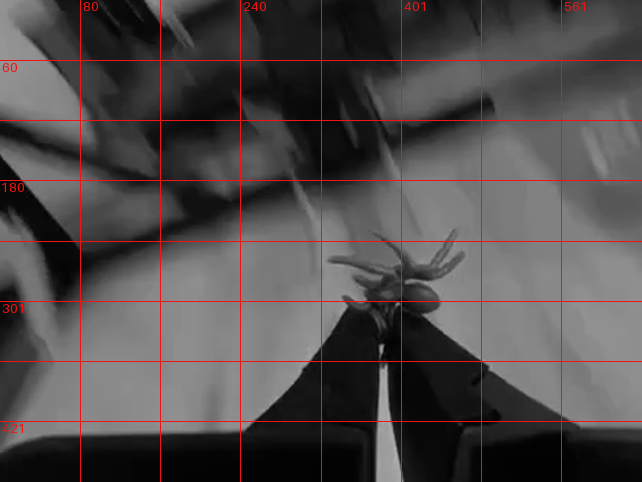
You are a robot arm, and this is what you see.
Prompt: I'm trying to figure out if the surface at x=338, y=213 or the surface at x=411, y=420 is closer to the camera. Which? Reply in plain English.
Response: The surface at x=411, y=420 sits closer.

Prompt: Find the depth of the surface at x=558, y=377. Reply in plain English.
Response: About 28.7 centimeters from the camera.

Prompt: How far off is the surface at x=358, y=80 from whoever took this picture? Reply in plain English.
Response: 56.0 centimeters, roughly.

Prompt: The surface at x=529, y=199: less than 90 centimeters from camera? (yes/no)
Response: yes

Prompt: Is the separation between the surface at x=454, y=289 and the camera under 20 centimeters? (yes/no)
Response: no

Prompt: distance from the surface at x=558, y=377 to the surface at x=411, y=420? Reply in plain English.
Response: It's about 24.7 centimeters.

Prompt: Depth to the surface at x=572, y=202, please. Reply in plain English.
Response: About 39.2 centimeters.

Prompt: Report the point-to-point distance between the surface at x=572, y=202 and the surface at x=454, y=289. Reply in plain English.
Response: Around 12.3 centimeters, point to point.

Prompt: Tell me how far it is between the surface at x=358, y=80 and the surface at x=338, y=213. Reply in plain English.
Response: Roughly 16.0 centimeters.

